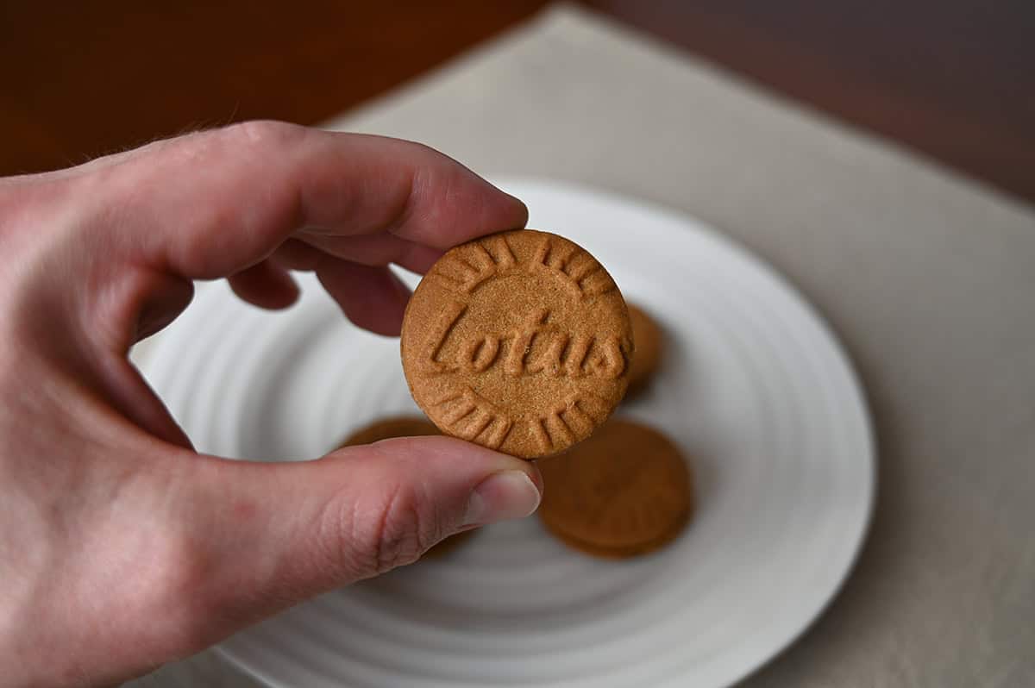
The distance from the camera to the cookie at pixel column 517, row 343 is 24.5 centimetres.
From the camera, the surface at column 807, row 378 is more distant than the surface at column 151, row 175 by 8.3 centimetres.
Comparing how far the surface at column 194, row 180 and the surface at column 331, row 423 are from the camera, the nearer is the surface at column 194, row 180.
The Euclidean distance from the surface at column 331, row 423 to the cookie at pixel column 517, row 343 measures 8.8 centimetres.
